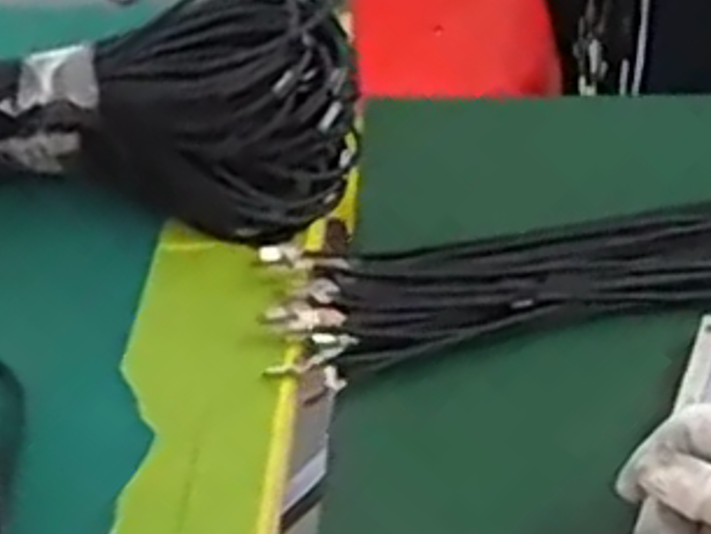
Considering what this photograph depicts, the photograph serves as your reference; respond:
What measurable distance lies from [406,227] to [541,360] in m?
0.222

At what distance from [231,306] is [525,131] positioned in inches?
9.71

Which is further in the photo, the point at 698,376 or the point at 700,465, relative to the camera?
the point at 698,376

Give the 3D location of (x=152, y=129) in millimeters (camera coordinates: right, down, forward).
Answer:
(-107, -75, 744)

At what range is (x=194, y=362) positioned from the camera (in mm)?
679

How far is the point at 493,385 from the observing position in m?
0.659

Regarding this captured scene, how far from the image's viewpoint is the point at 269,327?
691 millimetres

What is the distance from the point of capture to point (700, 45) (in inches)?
51.15

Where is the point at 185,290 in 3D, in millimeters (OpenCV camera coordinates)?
(-86, 12, 716)

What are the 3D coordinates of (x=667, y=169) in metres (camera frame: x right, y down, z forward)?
(0.200, -0.063, 0.820)

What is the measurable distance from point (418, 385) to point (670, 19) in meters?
0.765

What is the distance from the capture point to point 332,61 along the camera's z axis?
2.383ft

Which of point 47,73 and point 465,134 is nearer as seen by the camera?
point 47,73

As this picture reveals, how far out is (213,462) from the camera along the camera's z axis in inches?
25.03

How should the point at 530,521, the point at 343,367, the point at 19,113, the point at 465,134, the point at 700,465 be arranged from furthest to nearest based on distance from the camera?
the point at 465,134 → the point at 19,113 → the point at 343,367 → the point at 530,521 → the point at 700,465

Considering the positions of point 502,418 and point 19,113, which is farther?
point 19,113

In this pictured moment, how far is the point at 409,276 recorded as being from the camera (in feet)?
2.369

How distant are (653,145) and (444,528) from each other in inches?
12.78

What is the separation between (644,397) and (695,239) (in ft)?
0.419

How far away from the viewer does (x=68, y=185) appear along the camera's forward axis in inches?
30.76

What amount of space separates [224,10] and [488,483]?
0.991 feet

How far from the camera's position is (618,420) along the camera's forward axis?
2.073 ft

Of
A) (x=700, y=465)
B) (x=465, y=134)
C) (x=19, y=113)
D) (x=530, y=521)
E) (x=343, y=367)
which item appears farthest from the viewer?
(x=465, y=134)
